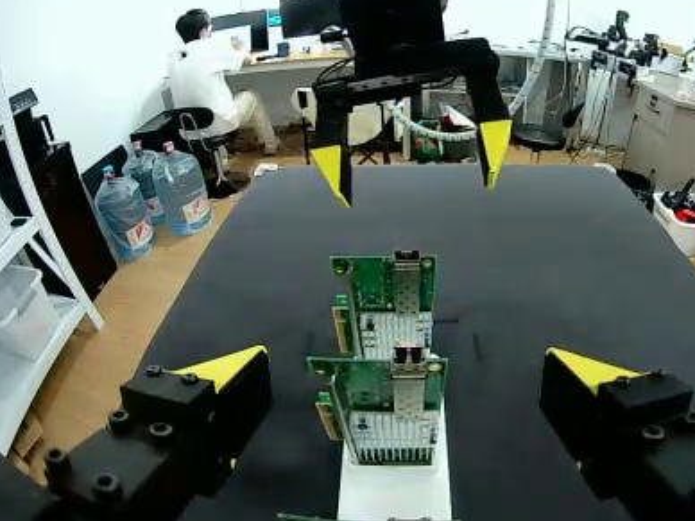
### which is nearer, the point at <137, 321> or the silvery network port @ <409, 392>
In the depth comparison of the point at <137, 321> and the silvery network port @ <409, 392>, the closer one is the silvery network port @ <409, 392>.

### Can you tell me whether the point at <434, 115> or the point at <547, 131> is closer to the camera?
Of the point at <434, 115> and the point at <547, 131>, the camera is closer to the point at <547, 131>.

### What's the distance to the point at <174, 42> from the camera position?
As far as I can tell, the point at <174, 42> is 2.42 m from the camera.

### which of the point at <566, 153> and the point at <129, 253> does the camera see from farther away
Measured from the camera, the farther of the point at <566, 153> and the point at <129, 253> is the point at <566, 153>.

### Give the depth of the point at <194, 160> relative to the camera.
The distance from the camera to the point at <194, 160> is 1.83 m.

